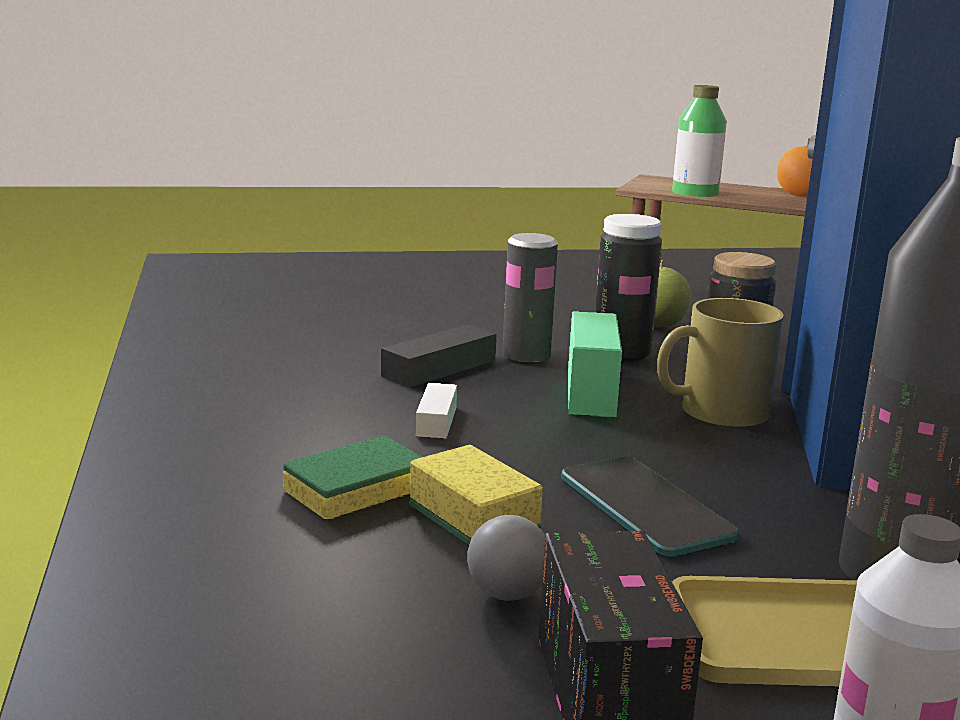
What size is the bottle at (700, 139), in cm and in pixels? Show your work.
True span ≈ 13.2 cm
Edge pixels: (695, 196), (706, 85)
Span in the image = √((706 - 695)² + (196 - 85)²) = 112 px
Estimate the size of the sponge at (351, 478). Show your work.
True span ≈ 9.7 cm
Edge pixels: (291, 495), (410, 462)
Span in the image = √((410 - 291)² + (495 - 462)²) = 123 px
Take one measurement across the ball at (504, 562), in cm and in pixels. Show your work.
True span ≈ 5.5 cm
Edge pixels: (502, 599), (508, 515)
Span in the image = √((508 - 502)² + (599 - 515)²) = 84 px
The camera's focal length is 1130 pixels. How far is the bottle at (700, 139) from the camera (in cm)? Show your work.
Depth = focal length × true span / span in the image = 1130 × 13.2 / 112 = 133.2 cm
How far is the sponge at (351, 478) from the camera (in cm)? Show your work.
Depth = focal length × true span / span in the image = 1130 × 9.7 / 123 = 89.1 cm
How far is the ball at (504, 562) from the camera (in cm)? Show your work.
Depth = focal length × true span / span in the image = 1130 × 5.5 / 84 = 74.0 cm
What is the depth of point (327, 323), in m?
1.321
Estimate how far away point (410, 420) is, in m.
1.052
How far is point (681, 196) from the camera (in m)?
1.366
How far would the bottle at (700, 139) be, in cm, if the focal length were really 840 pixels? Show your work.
Depth = focal length × true span / span in the image = 840 × 13.2 / 112 = 99.0 cm
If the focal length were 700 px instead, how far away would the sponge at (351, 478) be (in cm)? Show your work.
Depth = focal length × true span / span in the image = 700 × 9.7 / 123 = 55.2 cm
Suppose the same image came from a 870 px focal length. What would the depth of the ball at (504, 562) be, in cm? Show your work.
Depth = focal length × true span / span in the image = 870 × 5.5 / 84 = 57.0 cm
